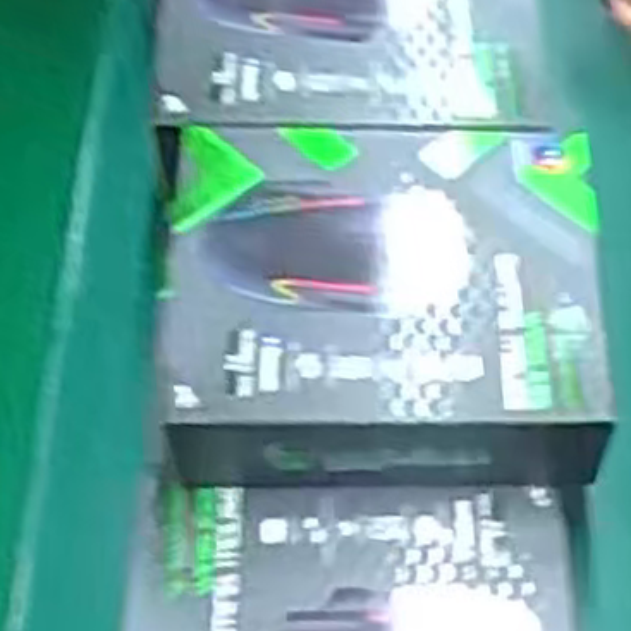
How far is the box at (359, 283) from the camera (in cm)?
58.2
